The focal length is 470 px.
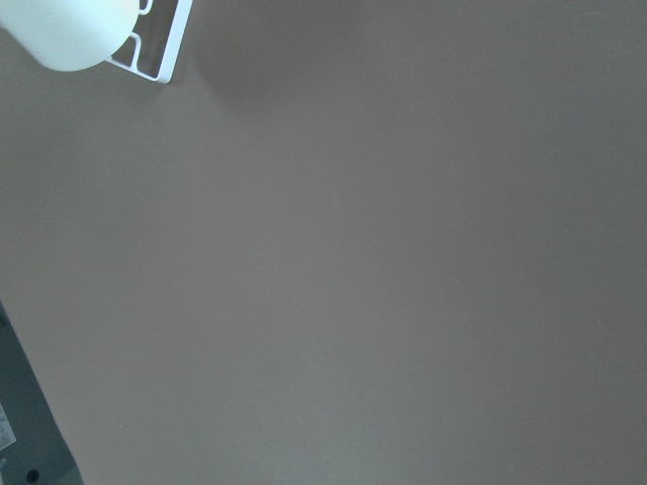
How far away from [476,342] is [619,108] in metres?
0.171

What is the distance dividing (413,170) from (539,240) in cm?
9.3

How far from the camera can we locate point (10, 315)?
42.7 cm

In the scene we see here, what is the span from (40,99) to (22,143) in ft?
0.138

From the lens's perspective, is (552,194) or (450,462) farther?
(450,462)

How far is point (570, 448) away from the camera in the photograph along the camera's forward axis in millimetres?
319

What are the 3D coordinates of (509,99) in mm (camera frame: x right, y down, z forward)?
(116, -92, 295)

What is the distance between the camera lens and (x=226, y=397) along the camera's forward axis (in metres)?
0.382

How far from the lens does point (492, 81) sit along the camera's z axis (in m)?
0.296

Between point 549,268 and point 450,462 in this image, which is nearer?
point 549,268

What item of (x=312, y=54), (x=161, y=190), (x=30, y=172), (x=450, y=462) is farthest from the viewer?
(x=30, y=172)

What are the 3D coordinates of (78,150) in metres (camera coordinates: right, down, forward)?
(-0.198, -0.077, 0.379)

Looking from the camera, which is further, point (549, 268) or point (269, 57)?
point (269, 57)

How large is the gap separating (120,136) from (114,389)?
0.709ft

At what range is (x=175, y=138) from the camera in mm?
357

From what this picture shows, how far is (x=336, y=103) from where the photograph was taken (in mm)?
322

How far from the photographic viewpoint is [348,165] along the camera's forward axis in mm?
327

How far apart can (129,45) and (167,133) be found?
0.073 m

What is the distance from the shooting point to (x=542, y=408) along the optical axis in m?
0.320

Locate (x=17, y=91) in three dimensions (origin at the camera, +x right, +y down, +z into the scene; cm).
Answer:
(-25.2, -12.7, 38.5)

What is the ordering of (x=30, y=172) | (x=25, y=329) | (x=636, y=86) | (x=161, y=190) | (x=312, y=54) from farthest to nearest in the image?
(x=25, y=329), (x=30, y=172), (x=161, y=190), (x=312, y=54), (x=636, y=86)

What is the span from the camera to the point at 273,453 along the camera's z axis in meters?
0.379

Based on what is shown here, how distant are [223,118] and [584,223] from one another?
25.5 centimetres
